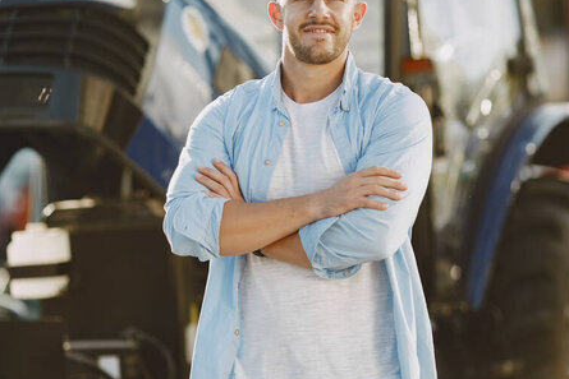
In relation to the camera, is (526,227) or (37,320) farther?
(526,227)

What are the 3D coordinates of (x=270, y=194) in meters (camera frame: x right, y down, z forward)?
(-0.03, 0.01, 2.67)

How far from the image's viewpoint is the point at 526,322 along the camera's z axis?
478cm

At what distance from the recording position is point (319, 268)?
2583mm

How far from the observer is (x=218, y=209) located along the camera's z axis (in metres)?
2.62

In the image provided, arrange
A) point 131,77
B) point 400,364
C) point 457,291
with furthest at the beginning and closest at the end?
point 457,291, point 131,77, point 400,364

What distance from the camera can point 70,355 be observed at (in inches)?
162

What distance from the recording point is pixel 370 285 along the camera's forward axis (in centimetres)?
265

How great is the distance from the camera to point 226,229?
2609 millimetres

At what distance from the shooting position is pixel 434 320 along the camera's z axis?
14.9 feet

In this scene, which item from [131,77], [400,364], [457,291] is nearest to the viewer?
[400,364]

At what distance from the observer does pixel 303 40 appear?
2637 millimetres

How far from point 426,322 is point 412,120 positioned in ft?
1.35

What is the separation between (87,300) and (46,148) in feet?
2.21

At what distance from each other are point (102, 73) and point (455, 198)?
163cm

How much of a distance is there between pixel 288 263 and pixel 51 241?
1.82 m

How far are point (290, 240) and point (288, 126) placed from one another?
9.2 inches

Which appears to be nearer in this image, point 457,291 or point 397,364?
point 397,364

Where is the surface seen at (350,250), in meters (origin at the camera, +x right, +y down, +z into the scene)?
(0.13, 0.12, 2.56)

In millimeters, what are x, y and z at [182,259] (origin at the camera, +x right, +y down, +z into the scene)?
(-316, 217, 4091)

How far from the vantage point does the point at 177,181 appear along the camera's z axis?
2.73 metres

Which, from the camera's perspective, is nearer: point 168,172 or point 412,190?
point 412,190

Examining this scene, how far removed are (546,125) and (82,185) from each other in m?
1.90
